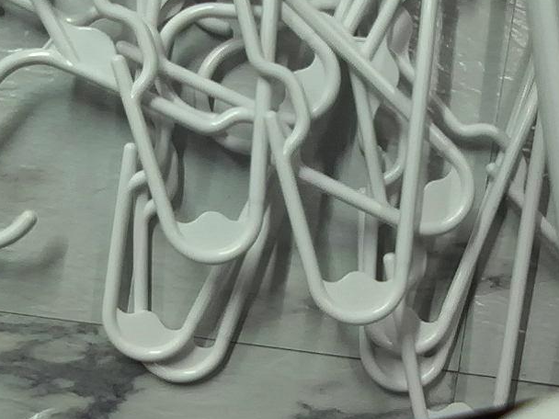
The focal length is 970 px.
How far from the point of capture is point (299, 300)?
409 millimetres

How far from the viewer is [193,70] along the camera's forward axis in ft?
1.306

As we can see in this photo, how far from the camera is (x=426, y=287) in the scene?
415 millimetres

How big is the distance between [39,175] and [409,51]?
0.162 m

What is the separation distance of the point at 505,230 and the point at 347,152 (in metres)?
0.077

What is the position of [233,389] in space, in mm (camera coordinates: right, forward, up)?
(-18, 407, -74)

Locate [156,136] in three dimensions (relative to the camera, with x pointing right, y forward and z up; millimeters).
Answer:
(-50, 399, 30)

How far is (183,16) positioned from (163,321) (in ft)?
0.406

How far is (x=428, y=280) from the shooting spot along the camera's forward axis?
1.363ft

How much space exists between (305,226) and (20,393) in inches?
5.16

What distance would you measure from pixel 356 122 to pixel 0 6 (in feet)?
0.493

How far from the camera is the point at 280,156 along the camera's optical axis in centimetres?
39.4

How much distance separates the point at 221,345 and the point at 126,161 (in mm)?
84

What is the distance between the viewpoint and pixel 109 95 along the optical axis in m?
0.396

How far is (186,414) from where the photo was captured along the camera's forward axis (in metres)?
0.405

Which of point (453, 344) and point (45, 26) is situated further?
point (453, 344)

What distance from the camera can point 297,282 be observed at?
0.408 meters

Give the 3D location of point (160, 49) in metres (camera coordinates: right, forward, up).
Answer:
(-0.048, 0.393, 0.065)

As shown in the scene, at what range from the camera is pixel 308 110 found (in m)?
0.392
